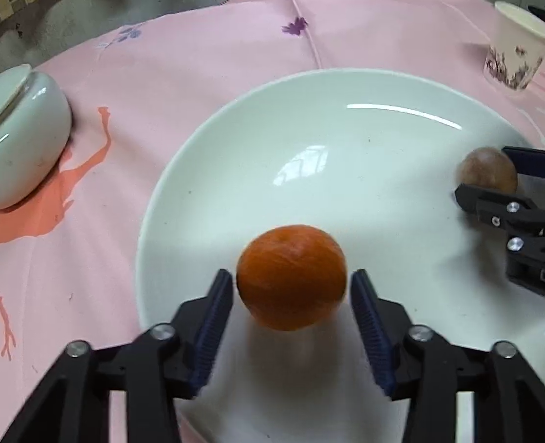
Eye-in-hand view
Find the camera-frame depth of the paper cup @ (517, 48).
Roughly 16.9 centimetres from the viewpoint.
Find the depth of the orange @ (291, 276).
Roughly 9.6 centimetres from the viewpoint.
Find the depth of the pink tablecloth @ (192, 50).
Roughly 26.0 centimetres from the viewpoint.
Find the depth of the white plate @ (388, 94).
Roughly 18.8 centimetres from the viewpoint.
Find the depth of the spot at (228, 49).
Roughly 25.5 centimetres from the viewpoint.
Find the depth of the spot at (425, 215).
Roughly 16.0 centimetres from the viewpoint.
